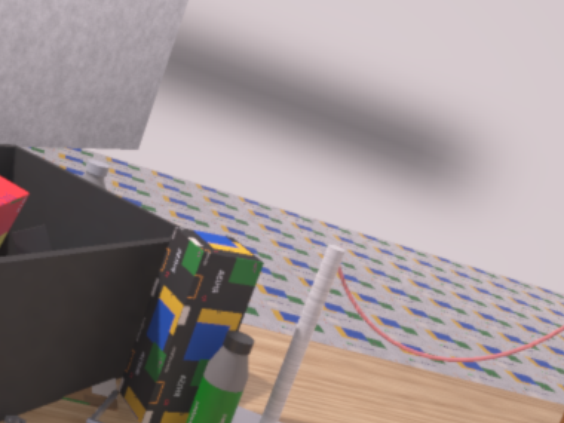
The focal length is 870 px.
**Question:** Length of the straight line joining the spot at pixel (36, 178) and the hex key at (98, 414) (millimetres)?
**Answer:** 366 millimetres

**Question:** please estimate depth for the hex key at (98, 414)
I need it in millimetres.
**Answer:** 864 millimetres

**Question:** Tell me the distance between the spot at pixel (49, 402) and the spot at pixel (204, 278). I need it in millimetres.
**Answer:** 200 millimetres

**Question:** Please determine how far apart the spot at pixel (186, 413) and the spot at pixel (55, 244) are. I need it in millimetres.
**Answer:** 307 millimetres

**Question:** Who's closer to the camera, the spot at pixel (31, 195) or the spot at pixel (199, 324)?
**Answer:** the spot at pixel (199, 324)

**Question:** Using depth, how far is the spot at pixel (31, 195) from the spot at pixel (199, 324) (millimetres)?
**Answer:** 350 millimetres

